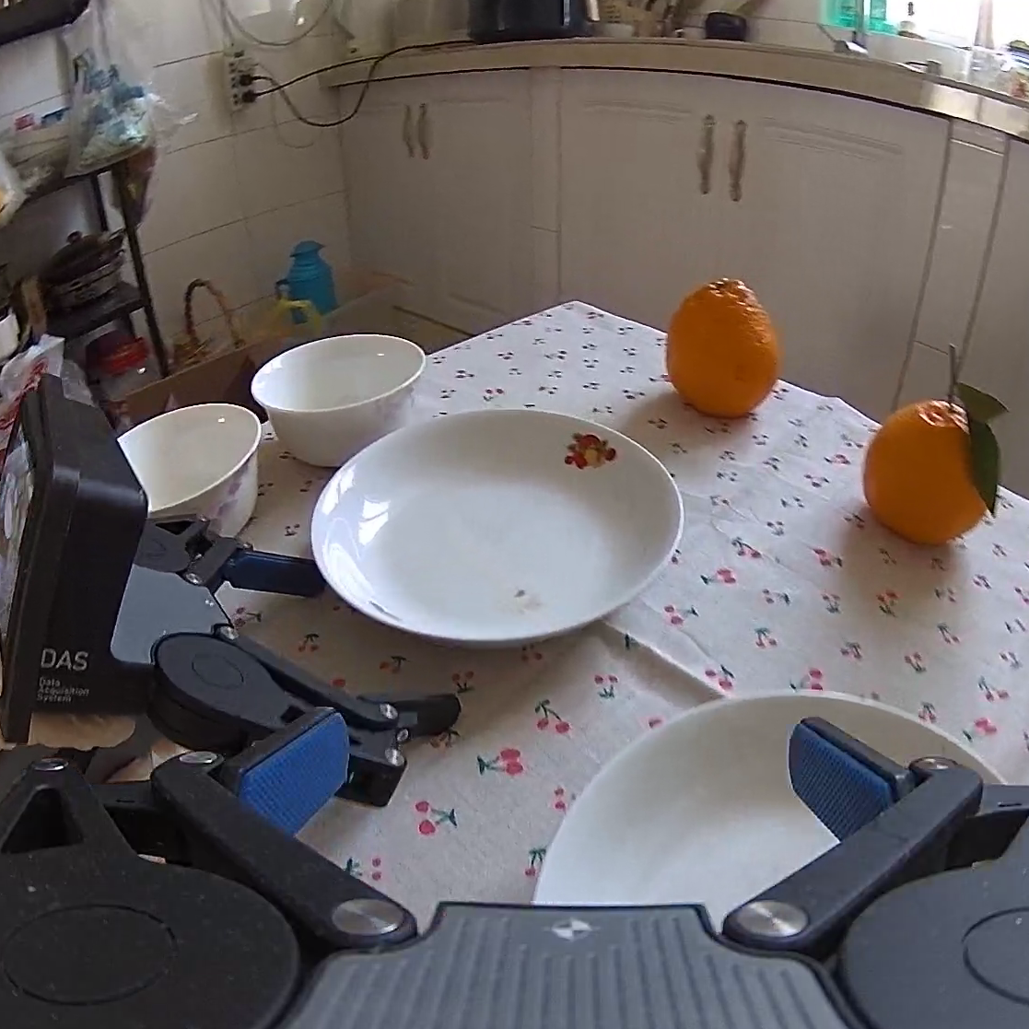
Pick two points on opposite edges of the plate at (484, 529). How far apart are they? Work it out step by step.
Actual span ≈ 17.9 cm
Opposite edges: (311, 528), (681, 528)
Apparent span = 681 - 311 = 370 px
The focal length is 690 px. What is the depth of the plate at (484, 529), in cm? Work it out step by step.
Depth = focal length · actual span / apparent span = 690 · 17.9 / 370 = 33.4 cm
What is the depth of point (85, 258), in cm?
112.3
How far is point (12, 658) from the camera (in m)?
0.135
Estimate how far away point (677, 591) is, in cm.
33.8
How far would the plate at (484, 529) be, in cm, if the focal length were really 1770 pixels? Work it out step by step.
Depth = focal length · actual span / apparent span = 1770 · 17.9 / 370 = 85.6 cm
